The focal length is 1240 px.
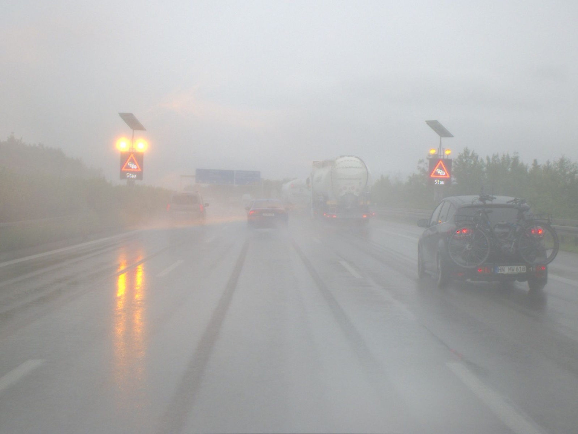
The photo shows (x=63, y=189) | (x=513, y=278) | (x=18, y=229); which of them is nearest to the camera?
(x=513, y=278)

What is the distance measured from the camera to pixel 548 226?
18.7m

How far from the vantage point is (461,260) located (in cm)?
1914

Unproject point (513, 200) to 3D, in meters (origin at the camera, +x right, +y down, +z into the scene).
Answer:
(3.40, -0.24, 18.72)

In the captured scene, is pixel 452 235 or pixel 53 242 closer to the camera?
pixel 452 235

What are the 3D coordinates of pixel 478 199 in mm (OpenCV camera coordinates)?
(2856, -262, 18690)

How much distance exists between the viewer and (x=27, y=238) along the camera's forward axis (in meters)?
32.2

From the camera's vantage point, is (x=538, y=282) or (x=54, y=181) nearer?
(x=538, y=282)

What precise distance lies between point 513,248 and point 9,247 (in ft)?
50.5

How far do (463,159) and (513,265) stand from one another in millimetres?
58071

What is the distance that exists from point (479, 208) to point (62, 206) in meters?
23.2

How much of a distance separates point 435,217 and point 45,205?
20.3m

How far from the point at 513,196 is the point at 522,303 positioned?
1.62 m

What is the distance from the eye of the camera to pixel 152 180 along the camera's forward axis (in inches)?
3027

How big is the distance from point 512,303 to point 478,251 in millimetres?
943

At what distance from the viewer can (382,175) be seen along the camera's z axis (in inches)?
2524

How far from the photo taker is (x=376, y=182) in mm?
64228

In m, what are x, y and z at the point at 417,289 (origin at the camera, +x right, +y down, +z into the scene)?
(1.98, 1.11, 18.99)

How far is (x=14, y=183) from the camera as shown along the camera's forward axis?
32247mm

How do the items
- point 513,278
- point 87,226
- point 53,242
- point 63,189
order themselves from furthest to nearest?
point 87,226 > point 63,189 > point 53,242 > point 513,278

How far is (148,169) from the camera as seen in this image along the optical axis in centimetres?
7686

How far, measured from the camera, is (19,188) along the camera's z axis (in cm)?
3208

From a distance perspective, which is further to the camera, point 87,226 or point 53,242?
point 87,226
